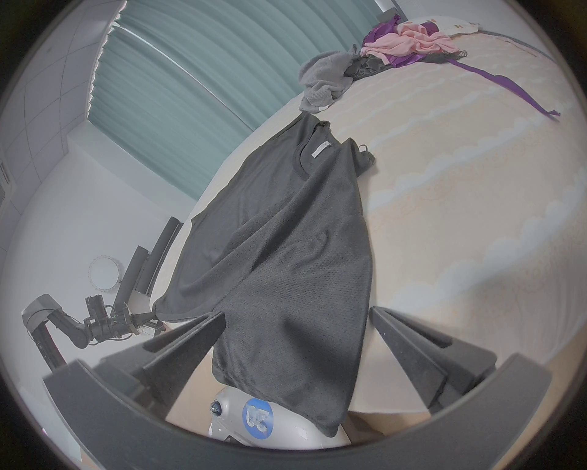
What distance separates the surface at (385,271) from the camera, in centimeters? 8.7 cm.
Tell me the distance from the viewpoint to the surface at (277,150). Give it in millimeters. 328 mm.
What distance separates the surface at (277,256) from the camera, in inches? 5.8 in.
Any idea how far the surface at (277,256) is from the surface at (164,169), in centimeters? 285.2 cm.
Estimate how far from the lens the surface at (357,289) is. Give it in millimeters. 91 mm.
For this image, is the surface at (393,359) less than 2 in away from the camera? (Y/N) N.
